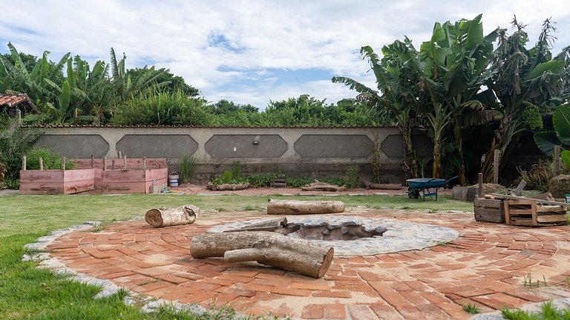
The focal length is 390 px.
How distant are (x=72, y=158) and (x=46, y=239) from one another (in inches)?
512

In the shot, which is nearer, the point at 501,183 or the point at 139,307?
the point at 139,307

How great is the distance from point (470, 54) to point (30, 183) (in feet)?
50.2

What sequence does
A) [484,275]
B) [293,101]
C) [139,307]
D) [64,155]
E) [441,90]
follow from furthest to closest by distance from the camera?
1. [293,101]
2. [64,155]
3. [441,90]
4. [484,275]
5. [139,307]

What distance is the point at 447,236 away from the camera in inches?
199

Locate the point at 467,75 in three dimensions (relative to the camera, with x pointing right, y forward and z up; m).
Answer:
(6.36, 13.59, 2.94)

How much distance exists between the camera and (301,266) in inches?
135

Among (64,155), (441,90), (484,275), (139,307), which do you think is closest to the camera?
(139,307)

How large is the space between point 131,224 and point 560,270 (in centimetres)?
574

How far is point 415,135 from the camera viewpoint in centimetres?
1719

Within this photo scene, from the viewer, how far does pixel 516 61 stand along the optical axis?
1347 cm

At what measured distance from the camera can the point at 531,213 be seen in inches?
234

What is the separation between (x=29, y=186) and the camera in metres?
12.5

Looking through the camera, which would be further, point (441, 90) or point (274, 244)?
point (441, 90)

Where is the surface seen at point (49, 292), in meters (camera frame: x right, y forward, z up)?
(-1.81, 2.99, -1.02)

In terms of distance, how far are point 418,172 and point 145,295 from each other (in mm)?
14989

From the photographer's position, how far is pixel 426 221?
6.73 meters

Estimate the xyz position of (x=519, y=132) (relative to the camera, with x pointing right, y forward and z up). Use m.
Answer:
(9.25, 15.38, 1.10)

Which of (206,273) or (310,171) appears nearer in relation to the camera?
(206,273)

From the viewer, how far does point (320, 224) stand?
6.03 m

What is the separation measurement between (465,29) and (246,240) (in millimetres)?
13360

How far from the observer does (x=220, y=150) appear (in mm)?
17234

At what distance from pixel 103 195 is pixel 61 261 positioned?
30.2 feet
